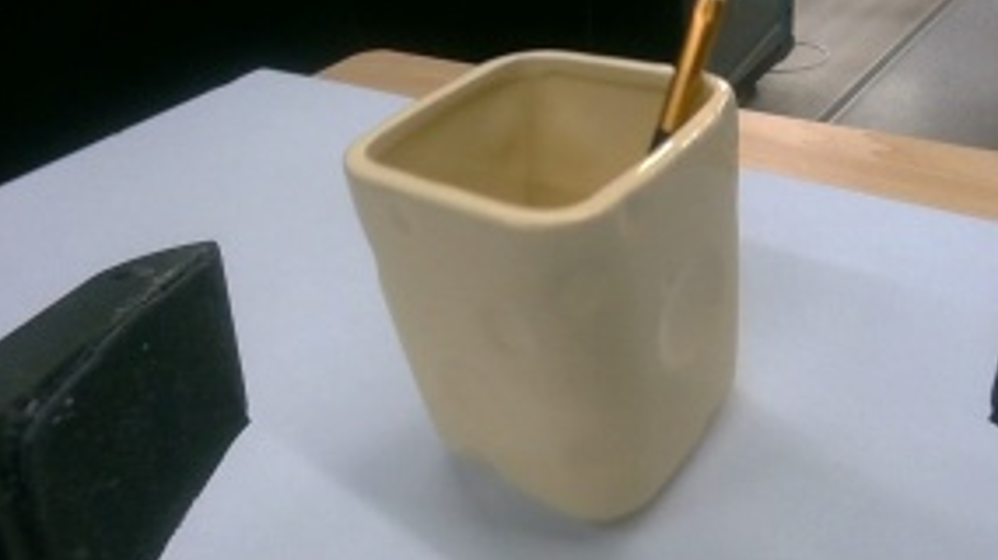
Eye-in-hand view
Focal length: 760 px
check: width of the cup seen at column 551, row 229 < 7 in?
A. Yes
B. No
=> A.
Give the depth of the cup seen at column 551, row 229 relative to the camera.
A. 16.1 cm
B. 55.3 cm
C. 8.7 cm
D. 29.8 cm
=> A.
